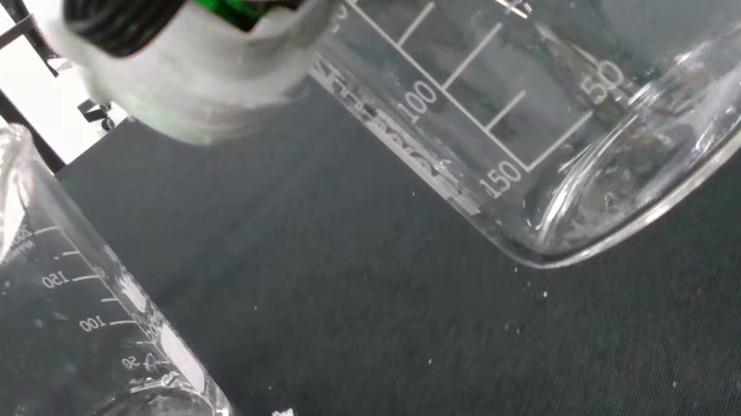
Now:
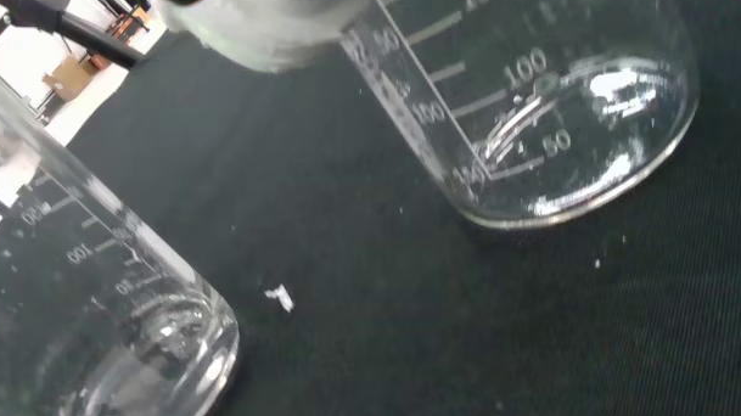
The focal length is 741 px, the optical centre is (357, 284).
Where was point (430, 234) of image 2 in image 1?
[454, 404]
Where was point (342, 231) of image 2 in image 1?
[365, 361]
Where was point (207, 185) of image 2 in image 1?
[241, 244]
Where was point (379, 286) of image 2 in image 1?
out of view
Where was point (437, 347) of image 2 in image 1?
out of view
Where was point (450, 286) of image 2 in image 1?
out of view
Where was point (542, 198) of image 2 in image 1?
moved
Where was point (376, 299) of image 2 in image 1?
out of view
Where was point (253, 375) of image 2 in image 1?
out of view
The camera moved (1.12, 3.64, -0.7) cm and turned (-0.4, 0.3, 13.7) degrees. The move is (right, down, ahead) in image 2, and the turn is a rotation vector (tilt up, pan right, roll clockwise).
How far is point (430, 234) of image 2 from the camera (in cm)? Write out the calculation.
Match in image 1: (454, 404)
Lens distortion: small
With the camera's turn undone = (454, 404) rotated by (0.4, -0.3, -13.7) degrees = (475, 373)
Disparity in y = 373 − 234 = 139 px
Pixels from centre = 373 − 284 = 89 px
Depth = (focal length × move down − pixels from centre × move ahead) ÷ disparity = (741 × 3.64 − 89 × (-0.7)) ÷ 139 = (2697.24 − (-62.3)) ÷ 139 = 2759.54 ÷ 139 = 19.9 cm
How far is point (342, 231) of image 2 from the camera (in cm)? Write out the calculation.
Match in image 1: (365, 361)
Lens distortion: small
With the camera's turn undone = (365, 361) rotated by (0.4, -0.3, -13.7) degrees = (379, 352)
Disparity in y = 352 − 231 = 121 px
Pixels from centre = 352 − 284 = 68 px
Depth = (focal length × move down − pixels from centre × move ahead) ÷ disparity = (741 × 3.64 − 68 × (-0.7)) ÷ 121 = (2697.24 − (-47.6)) ÷ 121 = 2744.84 ÷ 121 = 22.7 cm
